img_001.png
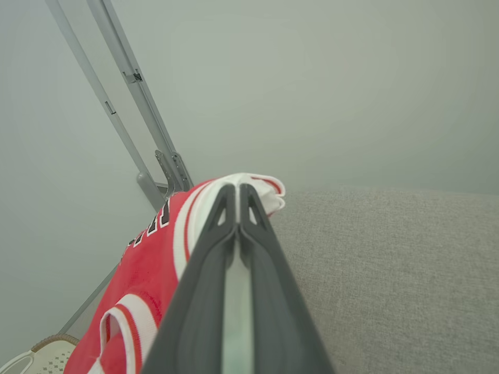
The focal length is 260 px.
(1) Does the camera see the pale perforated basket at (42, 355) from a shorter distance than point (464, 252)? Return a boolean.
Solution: false
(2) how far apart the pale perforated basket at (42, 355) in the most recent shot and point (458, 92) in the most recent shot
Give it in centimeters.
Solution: approx. 90.9 cm
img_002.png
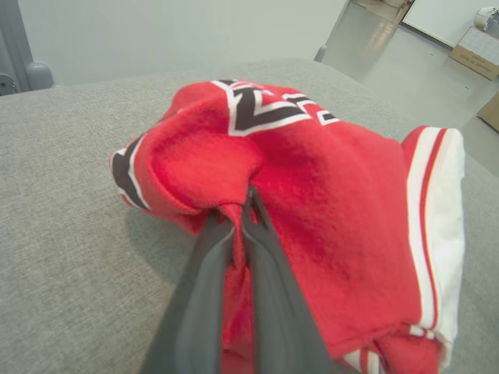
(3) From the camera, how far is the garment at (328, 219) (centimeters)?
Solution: approx. 9.8 cm
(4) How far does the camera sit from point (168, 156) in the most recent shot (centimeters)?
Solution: approx. 8.5 cm
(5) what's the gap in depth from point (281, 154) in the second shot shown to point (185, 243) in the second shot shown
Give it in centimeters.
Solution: approx. 5.7 cm
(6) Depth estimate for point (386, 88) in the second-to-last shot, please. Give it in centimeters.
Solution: approx. 47.2 cm
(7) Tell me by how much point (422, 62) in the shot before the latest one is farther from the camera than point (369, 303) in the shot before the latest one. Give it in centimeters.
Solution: approx. 21.9 cm
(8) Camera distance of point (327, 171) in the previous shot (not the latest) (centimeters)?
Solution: approx. 63.9 cm
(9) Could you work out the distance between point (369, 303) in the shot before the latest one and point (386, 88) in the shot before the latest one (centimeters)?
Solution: approx. 41.0 cm
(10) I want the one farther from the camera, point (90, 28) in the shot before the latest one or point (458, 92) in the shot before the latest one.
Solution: point (90, 28) in the shot before the latest one
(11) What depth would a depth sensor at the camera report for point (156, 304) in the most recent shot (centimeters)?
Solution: approx. 12.6 cm
